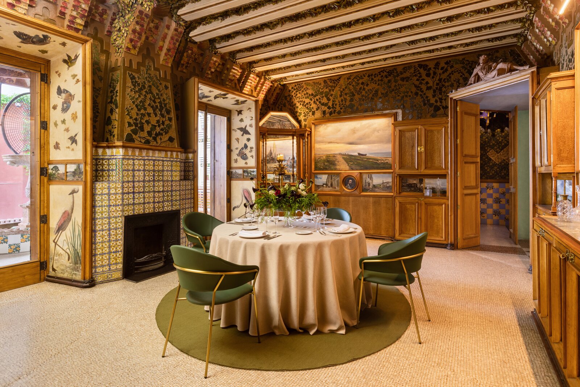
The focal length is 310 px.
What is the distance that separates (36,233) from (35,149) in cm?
109

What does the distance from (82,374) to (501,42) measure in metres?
7.03

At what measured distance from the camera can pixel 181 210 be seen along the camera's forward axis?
16.4 feet

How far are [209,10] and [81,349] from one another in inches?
164

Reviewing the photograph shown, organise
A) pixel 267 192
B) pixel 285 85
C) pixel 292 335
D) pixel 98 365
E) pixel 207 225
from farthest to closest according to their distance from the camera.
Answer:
pixel 285 85
pixel 207 225
pixel 267 192
pixel 292 335
pixel 98 365

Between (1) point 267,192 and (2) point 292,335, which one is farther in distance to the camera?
(1) point 267,192

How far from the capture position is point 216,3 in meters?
4.09

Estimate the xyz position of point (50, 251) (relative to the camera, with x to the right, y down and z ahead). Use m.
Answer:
(-3.19, 0.77, 4.16)

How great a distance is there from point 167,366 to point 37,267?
9.95 feet

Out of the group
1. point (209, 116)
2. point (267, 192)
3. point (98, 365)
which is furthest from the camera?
point (209, 116)

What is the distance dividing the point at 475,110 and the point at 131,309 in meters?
6.73

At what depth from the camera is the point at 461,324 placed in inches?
116

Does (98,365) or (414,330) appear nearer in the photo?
(98,365)

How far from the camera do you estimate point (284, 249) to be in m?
2.63

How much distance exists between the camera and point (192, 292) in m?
2.52

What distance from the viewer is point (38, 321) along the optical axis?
2.99m

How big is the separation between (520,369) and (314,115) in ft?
20.9

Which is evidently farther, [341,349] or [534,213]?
[534,213]

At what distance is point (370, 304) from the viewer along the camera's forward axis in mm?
3279

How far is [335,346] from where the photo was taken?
8.28 feet

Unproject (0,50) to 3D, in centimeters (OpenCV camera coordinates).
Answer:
(-342, -169, 369)

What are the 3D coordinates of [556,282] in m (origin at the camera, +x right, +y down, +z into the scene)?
(1.91, 0.64, 2.24)

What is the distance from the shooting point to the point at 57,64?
4.11m
